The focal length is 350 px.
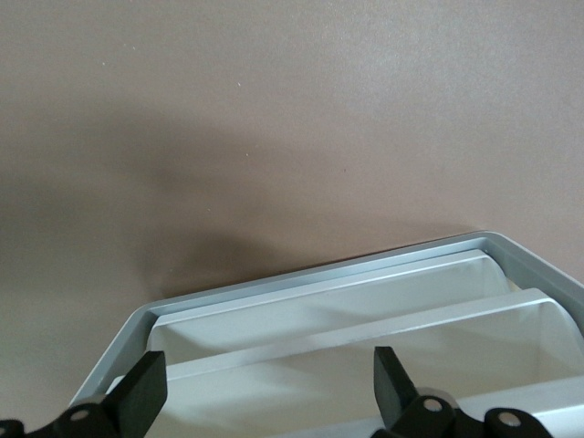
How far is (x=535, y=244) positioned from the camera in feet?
0.881

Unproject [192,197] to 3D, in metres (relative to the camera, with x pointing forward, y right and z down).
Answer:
(0.253, -0.073, -0.018)

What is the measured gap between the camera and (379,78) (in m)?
0.225

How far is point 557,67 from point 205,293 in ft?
0.930

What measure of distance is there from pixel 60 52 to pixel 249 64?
117 millimetres

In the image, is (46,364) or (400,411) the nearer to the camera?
(400,411)

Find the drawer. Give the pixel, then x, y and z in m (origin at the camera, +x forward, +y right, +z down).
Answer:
[338,316], at (0.250, 0.031, 0.066)

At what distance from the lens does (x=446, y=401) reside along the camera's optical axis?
10.4 centimetres

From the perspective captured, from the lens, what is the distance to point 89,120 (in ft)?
0.765

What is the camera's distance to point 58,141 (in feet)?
0.781

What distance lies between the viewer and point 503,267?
9.13 inches

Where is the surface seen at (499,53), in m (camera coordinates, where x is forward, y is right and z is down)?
(0.220, 0.129, -0.107)

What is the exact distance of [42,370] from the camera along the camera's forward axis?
31.0cm

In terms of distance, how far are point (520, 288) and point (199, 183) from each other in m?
0.219

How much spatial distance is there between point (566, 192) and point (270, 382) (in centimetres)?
24.4

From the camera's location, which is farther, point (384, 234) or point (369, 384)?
point (384, 234)

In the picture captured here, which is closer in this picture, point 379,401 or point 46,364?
point 379,401

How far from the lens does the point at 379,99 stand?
0.230 m
